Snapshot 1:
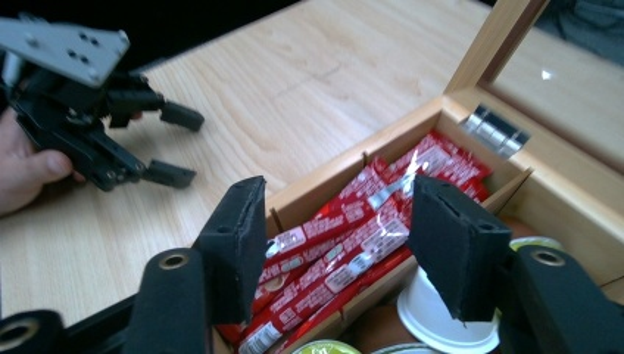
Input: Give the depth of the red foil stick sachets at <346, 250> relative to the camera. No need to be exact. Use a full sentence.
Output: The red foil stick sachets at <346, 250> sit 0.18m from the camera.
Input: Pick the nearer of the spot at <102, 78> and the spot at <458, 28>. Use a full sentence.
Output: Of the spot at <458, 28> and the spot at <102, 78>, the one nearer the lens is the spot at <102, 78>.
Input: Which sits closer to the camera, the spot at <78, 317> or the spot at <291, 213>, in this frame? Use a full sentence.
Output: Comparing how far the spot at <78, 317> and the spot at <291, 213> are from the camera, the nearer is the spot at <291, 213>.
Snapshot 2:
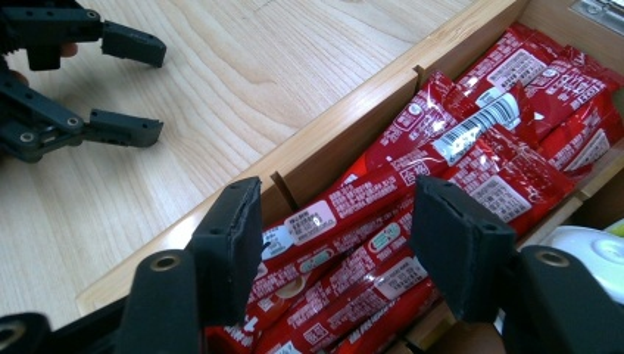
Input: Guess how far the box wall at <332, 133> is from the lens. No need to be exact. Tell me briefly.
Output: The box wall at <332, 133> is at a depth of 0.12m.
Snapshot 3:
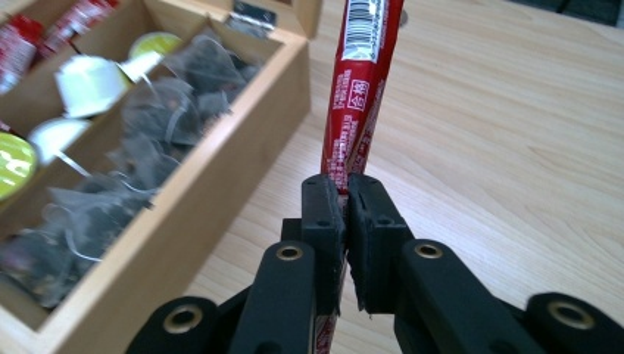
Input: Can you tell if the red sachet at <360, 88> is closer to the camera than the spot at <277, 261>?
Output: no
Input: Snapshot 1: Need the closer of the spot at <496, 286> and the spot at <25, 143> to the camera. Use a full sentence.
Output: Of the spot at <496, 286> and the spot at <25, 143>, the camera is closer to the spot at <496, 286>.
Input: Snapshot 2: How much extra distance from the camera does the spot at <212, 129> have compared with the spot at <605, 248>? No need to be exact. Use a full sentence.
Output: The offset in depth of the spot at <212, 129> relative to the spot at <605, 248> is 0.12m.
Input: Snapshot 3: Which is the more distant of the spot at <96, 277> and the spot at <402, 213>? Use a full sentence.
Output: When the spot at <96, 277> and the spot at <402, 213> are compared by camera distance, the farther is the spot at <402, 213>.
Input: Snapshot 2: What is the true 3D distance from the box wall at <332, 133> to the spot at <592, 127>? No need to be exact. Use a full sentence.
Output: The box wall at <332, 133> and the spot at <592, 127> are 0.10m apart.
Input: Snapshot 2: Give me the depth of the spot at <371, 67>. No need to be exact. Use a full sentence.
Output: The distance from the camera to the spot at <371, 67> is 0.22m.
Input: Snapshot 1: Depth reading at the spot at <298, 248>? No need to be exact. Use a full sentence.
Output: Judging by eye, the spot at <298, 248> is 0.19m from the camera.
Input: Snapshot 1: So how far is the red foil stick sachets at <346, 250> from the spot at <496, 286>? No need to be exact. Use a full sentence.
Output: distance from the red foil stick sachets at <346, 250> to the spot at <496, 286> is roughly 0.11m
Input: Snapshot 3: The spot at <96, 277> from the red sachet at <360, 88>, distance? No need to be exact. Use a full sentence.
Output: The red sachet at <360, 88> lies at a distance from the spot at <96, 277> of about 0.14m.
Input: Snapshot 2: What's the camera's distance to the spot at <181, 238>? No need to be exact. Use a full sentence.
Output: Relative to the camera, the spot at <181, 238> sits at a depth of 0.11m.
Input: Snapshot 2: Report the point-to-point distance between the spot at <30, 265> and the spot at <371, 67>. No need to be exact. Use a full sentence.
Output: From the spot at <30, 265> to the spot at <371, 67> it is 0.25m.
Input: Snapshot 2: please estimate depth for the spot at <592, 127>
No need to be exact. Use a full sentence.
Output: Looking through the camera, the spot at <592, 127> is about 0.12m away.
